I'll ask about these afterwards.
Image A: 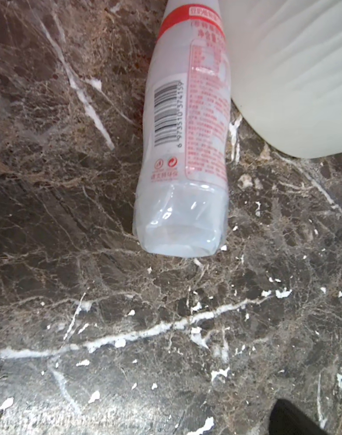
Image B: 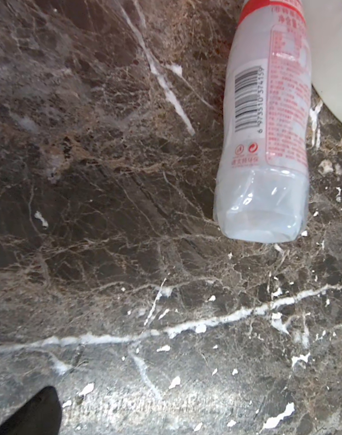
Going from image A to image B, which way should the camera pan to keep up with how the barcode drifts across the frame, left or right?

right

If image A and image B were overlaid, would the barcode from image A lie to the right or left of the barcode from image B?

left

